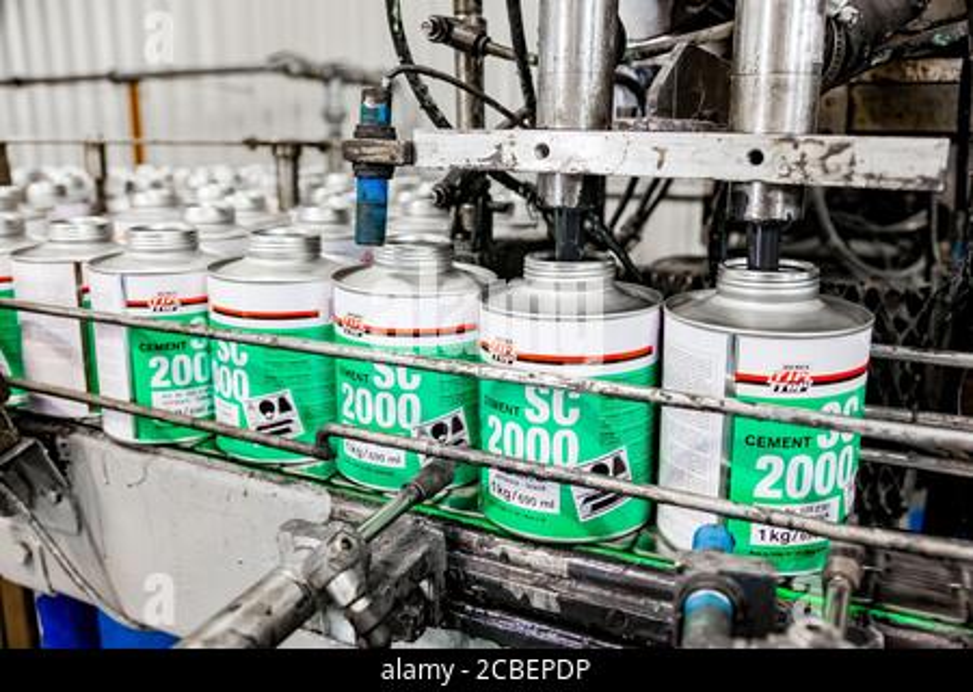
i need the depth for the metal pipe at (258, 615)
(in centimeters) 63.0 centimeters
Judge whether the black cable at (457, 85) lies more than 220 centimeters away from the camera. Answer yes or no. no
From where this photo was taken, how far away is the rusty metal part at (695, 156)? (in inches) 27.5 inches
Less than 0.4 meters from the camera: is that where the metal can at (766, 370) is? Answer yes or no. no
